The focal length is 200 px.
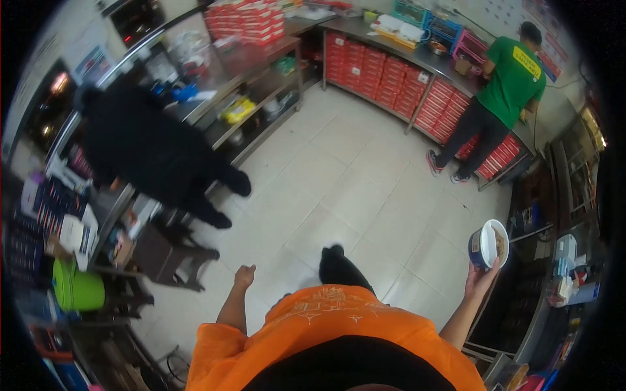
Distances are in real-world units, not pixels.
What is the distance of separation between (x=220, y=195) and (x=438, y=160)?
72.18 inches

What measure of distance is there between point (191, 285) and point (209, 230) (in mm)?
428

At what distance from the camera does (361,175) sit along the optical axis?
1.528 m

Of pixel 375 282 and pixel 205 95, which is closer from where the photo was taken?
pixel 205 95

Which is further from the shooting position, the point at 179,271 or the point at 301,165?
the point at 301,165

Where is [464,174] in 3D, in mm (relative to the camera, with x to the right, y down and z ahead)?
(1408, -198, 1370)

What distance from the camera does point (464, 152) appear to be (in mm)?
1250

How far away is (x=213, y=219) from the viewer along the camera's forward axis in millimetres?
1356

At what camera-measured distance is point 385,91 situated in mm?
1413

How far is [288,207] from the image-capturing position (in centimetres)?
144.4

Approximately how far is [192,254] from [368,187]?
140.8 centimetres

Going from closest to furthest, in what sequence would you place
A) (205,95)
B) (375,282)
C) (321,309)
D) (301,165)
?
1. (321,309)
2. (205,95)
3. (375,282)
4. (301,165)

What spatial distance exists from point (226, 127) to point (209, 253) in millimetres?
934

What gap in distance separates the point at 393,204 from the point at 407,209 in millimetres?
126

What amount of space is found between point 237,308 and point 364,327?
1.169ft

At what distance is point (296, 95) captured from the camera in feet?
5.230

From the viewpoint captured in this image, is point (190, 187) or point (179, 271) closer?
point (179, 271)

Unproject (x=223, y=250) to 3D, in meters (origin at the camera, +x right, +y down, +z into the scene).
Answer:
(-0.600, 0.389, 1.351)

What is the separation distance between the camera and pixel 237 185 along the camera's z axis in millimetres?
1416

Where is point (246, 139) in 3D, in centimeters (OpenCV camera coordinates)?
(-45.4, -44.8, 147.1)

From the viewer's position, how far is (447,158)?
55.63 inches

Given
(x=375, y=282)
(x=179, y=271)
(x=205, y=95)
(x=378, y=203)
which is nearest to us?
(x=205, y=95)

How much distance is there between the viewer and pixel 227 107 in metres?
1.205
